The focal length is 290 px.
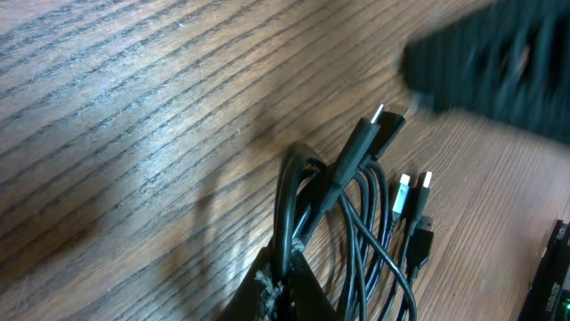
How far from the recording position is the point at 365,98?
193mm

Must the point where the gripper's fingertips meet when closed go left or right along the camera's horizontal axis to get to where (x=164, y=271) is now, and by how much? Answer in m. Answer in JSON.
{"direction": "left", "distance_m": 0.051}

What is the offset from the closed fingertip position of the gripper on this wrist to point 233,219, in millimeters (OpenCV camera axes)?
(-24, -5, 45)

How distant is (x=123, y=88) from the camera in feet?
0.370

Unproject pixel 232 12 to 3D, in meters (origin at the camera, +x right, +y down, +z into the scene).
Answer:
(-0.026, -0.071, 0.138)

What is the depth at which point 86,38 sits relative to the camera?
0.347 feet

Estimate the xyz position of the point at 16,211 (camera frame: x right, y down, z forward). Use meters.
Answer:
(-0.090, 0.017, 0.095)

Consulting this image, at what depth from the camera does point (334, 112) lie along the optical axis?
6.95 inches

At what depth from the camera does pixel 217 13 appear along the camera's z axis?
0.134 meters

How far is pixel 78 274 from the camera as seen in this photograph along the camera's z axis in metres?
0.105

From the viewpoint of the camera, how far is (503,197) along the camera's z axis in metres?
0.327

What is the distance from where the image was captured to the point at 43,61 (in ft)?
0.324

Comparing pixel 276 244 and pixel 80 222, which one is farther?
pixel 80 222

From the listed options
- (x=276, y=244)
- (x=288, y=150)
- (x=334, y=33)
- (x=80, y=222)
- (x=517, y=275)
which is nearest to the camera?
(x=276, y=244)

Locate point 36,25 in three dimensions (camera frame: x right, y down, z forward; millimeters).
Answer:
(-85, -46, 98)

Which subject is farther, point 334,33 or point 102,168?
point 334,33

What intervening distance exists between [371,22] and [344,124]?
0.248 ft

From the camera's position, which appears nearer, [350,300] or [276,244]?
[276,244]

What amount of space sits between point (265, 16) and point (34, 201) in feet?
0.417

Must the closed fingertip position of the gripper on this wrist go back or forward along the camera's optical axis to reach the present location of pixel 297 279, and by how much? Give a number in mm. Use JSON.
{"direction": "back", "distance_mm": 24}

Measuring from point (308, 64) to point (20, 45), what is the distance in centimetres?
12.4

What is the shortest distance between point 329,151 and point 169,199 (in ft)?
0.308

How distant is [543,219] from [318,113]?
436 mm

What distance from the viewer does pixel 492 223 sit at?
0.310 m

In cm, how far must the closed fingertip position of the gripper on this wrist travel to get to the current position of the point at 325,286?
9.3

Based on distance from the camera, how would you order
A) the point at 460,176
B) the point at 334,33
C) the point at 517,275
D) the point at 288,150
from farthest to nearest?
the point at 517,275, the point at 460,176, the point at 334,33, the point at 288,150

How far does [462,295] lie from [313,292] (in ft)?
0.924
